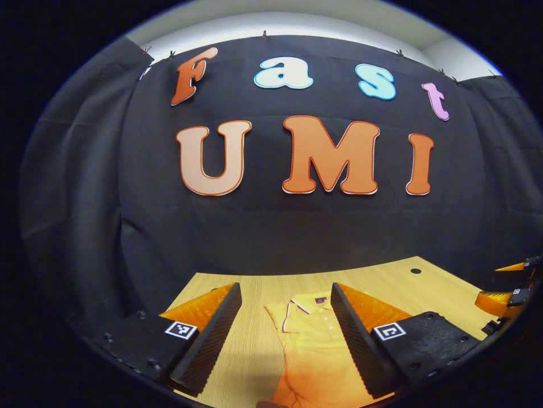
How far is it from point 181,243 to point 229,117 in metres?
0.602

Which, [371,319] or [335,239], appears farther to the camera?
[335,239]

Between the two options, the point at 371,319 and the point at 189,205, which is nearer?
the point at 371,319

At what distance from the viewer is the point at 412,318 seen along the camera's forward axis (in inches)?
2.22

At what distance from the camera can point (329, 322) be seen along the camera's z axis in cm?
39.1

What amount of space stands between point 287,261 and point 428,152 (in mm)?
861

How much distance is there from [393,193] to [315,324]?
62.2cm

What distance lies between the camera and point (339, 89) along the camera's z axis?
55.9cm

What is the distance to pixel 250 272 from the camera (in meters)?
0.714

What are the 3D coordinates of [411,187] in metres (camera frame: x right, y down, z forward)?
(0.592, -0.083, 0.600)

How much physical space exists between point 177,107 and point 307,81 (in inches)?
21.77

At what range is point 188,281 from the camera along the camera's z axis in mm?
695

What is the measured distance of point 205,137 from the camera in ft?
2.000

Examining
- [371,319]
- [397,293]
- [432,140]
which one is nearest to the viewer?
[371,319]

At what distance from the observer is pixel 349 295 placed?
0.375 feet

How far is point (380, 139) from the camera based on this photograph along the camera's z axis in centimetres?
58.0

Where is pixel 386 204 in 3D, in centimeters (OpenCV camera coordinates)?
(46.0, -0.1, 62.5)
